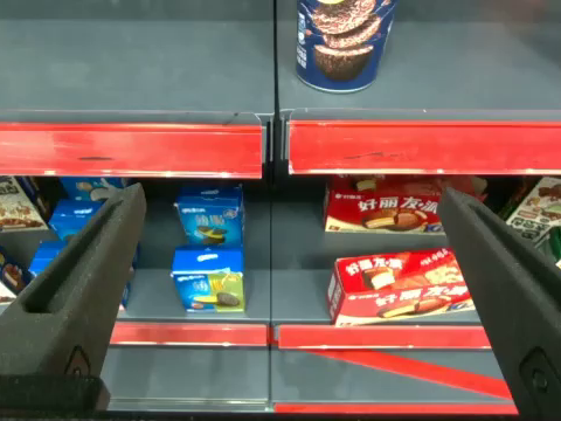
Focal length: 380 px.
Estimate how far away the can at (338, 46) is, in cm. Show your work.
Real size ≈ 6.1 cm
Opposite edges: (297, 46), (385, 46)
Size in the image = 385 - 297 = 88 px
Distance = focal length × real size / size in the image = 380 × 6.1 / 88 = 26.3 cm
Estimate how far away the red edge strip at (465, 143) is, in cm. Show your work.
Real size ≈ 3.7 cm
Opposite edges: (465, 122), (465, 173)
Size in the image = 173 - 122 = 51 px
Distance = focal length × real size / size in the image = 380 × 3.7 / 51 = 27.6 cm
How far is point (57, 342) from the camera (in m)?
0.070
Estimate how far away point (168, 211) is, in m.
0.672
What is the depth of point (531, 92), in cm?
28.1
